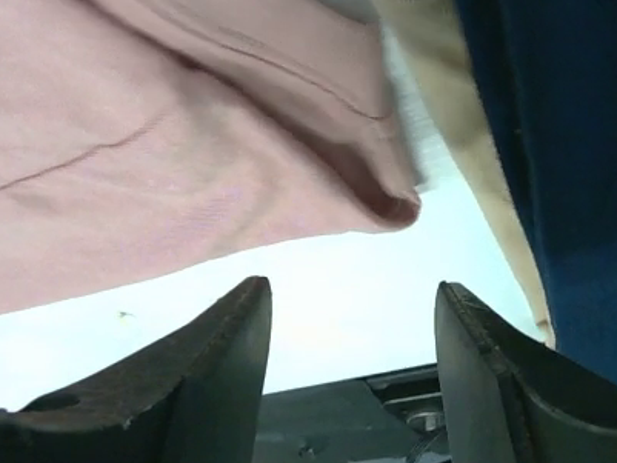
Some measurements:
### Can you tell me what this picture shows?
Two dark gripper fingers reach over a white surface where a piece of pink fabric lies, with tan and dark blue material along the right side.

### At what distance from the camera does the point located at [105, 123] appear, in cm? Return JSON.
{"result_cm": 17.6}

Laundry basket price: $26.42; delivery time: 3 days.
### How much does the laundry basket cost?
$26.42

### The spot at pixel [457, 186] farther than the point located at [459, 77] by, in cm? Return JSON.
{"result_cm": 4.4}

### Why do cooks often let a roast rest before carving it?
Resting helps the meat hold on to its juices when it is sliced.

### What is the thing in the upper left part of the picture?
A piece of pink fabric

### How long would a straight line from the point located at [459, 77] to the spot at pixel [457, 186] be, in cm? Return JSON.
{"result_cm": 5.1}

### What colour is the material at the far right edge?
The material at the far right edge is dark blue.

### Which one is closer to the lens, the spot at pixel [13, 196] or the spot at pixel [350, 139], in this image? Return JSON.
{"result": "spot at pixel [350, 139]"}

